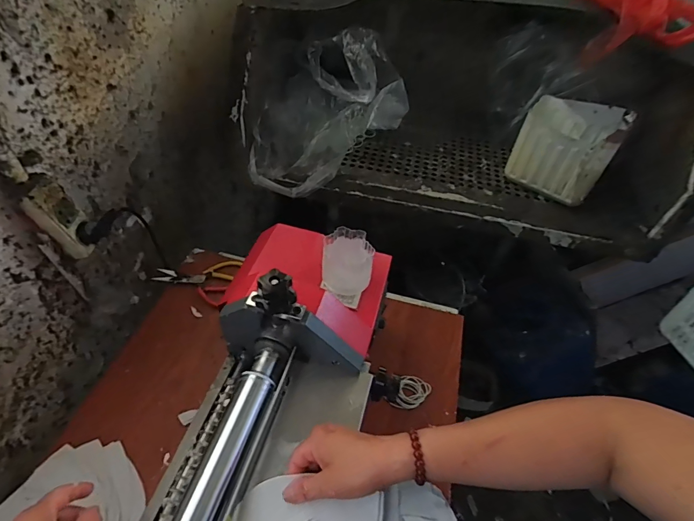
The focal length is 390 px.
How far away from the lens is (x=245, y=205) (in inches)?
56.76

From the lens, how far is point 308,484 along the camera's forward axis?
1.234ft

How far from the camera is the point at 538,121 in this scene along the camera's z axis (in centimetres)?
83.0

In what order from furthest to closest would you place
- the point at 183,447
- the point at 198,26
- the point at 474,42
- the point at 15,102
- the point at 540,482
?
the point at 474,42 > the point at 198,26 > the point at 15,102 > the point at 183,447 > the point at 540,482

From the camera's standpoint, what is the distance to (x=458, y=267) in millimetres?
1282

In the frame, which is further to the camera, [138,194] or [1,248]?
[138,194]

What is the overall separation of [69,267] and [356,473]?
0.575m

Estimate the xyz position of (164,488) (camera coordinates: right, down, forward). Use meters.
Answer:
(-0.213, 0.265, 0.459)

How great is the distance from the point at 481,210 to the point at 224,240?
0.851 m

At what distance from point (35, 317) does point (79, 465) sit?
0.826 ft

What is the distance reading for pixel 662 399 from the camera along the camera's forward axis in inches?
58.14

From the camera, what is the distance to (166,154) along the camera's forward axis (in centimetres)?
91.1

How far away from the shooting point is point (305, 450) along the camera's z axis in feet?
1.280

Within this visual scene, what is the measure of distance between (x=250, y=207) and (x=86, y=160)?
820mm

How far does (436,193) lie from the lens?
94.0 centimetres

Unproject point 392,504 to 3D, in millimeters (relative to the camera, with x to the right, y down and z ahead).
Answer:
(45, 242, 392)

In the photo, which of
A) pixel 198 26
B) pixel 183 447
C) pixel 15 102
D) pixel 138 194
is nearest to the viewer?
pixel 183 447

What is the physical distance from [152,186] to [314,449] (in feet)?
2.345

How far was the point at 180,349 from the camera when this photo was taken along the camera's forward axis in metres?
0.723

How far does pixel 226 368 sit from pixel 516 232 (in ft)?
2.227

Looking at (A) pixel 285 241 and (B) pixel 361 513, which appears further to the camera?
(A) pixel 285 241

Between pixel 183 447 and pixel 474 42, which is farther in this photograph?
pixel 474 42

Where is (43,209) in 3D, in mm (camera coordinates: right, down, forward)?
(-434, -73, 564)
